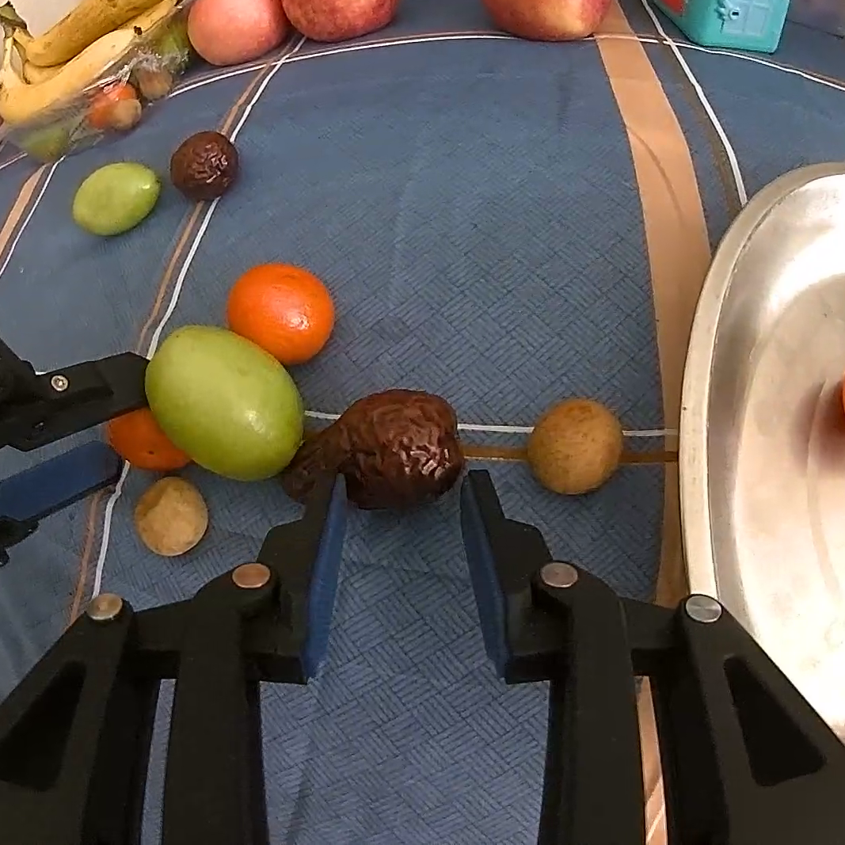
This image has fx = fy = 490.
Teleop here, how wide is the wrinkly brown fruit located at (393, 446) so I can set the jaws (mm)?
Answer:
29
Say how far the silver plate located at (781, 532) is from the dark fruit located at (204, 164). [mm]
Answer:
266
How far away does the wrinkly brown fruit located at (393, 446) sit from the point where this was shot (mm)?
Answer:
113
